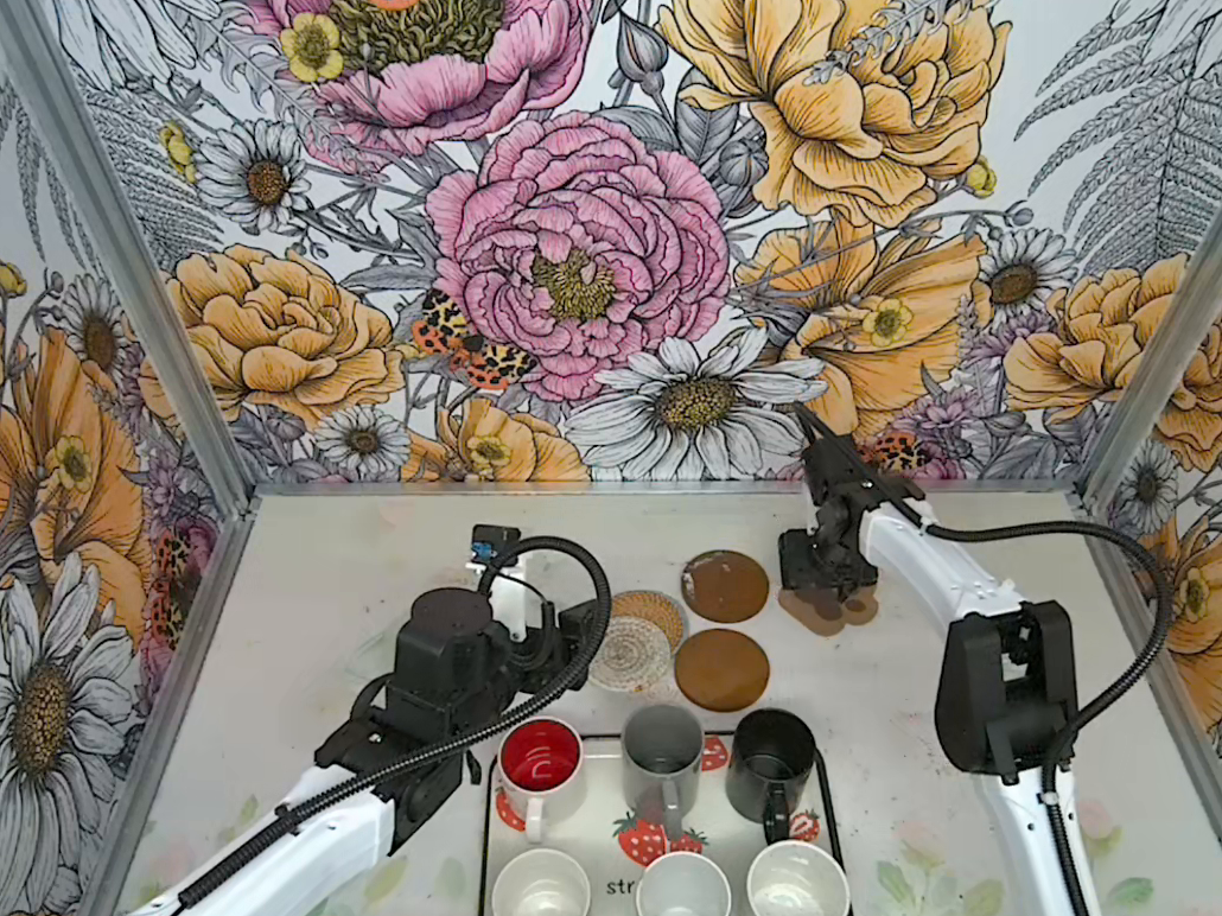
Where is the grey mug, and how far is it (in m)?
(661, 745), 0.862 m
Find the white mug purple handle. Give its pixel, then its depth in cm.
(541, 898), 86.6 cm
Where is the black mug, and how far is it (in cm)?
(771, 759), 94.8 cm
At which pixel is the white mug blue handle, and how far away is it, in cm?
(683, 903), 86.1 cm
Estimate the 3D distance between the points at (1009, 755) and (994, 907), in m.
0.27
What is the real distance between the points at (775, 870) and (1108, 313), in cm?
77.9
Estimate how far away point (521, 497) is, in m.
1.27
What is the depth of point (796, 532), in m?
1.05
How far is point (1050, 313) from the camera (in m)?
1.09
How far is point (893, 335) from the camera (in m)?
1.11
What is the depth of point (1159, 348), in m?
1.10
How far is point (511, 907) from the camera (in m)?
0.86
